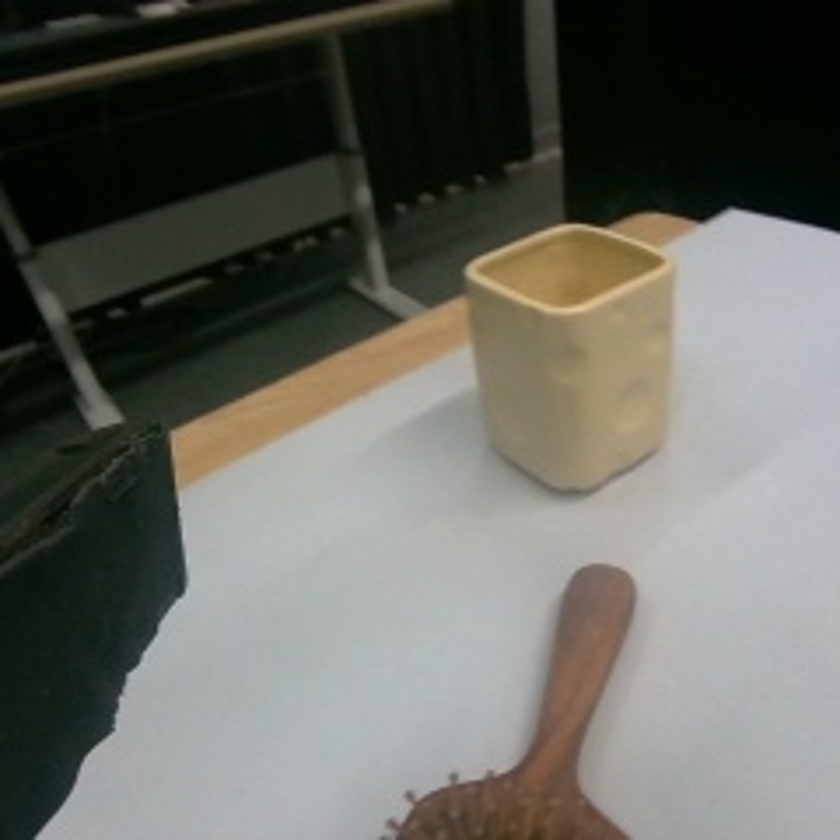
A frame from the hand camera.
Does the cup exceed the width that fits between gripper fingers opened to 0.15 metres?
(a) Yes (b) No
(b)

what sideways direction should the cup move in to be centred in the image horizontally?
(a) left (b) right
(a)

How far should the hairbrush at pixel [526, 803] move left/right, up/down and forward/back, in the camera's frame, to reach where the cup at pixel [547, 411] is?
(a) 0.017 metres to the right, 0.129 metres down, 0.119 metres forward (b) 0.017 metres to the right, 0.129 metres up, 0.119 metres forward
(b)

